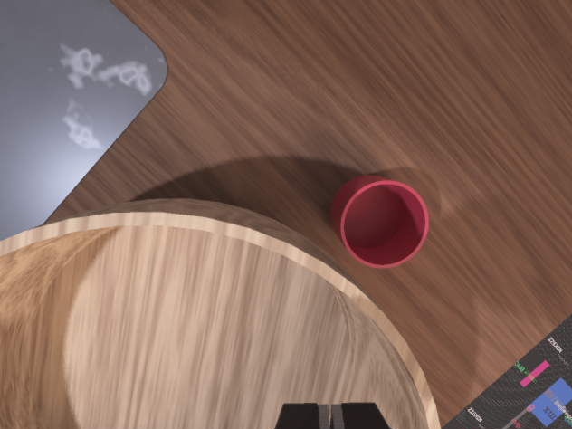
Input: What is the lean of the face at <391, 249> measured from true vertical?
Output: Approx. 1°.
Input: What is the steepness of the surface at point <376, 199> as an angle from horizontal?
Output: Approx. 0°.
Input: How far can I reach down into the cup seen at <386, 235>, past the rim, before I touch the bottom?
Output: Approx. 34mm.
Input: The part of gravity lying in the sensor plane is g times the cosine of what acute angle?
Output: Approx. 79°.
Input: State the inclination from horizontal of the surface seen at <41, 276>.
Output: Approx. 76°.
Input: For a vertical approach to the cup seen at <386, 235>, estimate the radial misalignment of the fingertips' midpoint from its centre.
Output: Approx. 57mm.
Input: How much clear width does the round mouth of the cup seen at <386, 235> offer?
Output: Approx. 45mm.
